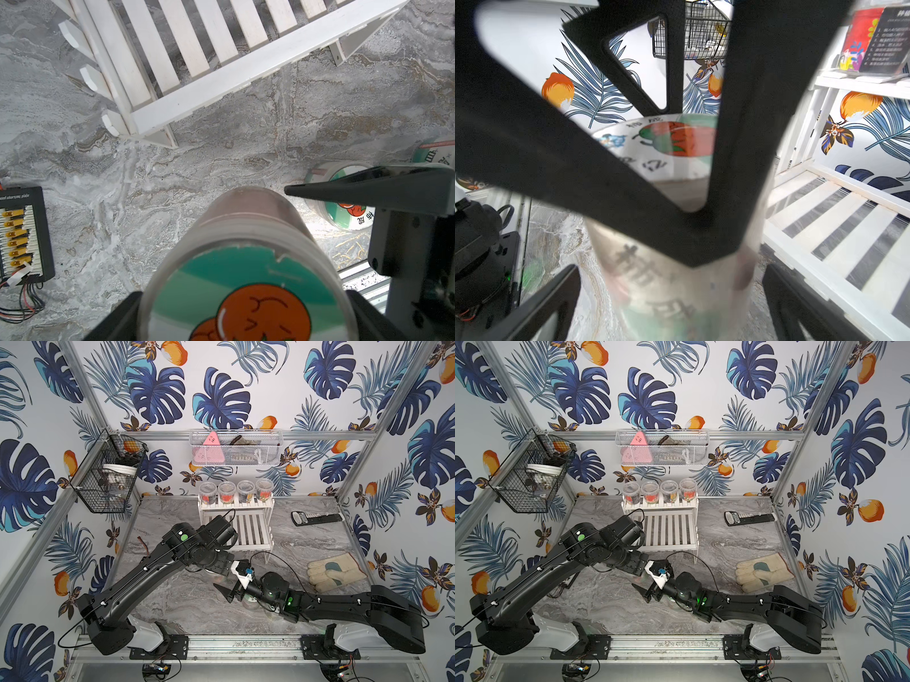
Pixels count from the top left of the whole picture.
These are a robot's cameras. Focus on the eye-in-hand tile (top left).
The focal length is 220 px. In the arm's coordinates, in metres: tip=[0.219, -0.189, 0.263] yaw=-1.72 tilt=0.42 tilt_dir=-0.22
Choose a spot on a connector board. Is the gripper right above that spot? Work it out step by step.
Connector board: pixel (22, 231)
Going straight down, the gripper lands at: (245, 304)
Offset right in the picture ≈ -0.328 m
Offset up in the picture ≈ -0.030 m (measured in the arm's xy plane; from this camera angle, the point appears above the landing spot)
Picture right, in the arm's axes = (cos(yaw), sin(yaw)) = (cos(-1.72), sin(-1.72)) = (-0.149, -0.989)
Picture up, in the arm's axes = (-sin(yaw), cos(yaw)) = (0.989, -0.149)
Move = offset right · picture right + offset up · picture up = -0.328 · (-0.149, -0.989) + (-0.030) · (0.989, -0.149) = (0.019, 0.329) m
Target = tip + move = (0.219, -0.189) + (0.019, 0.329) = (0.238, 0.140) m
Length of the move = √(0.019² + 0.329²) = 0.330 m
Lined up (within 0.02 m)? 0.330 ≥ 0.02, so no
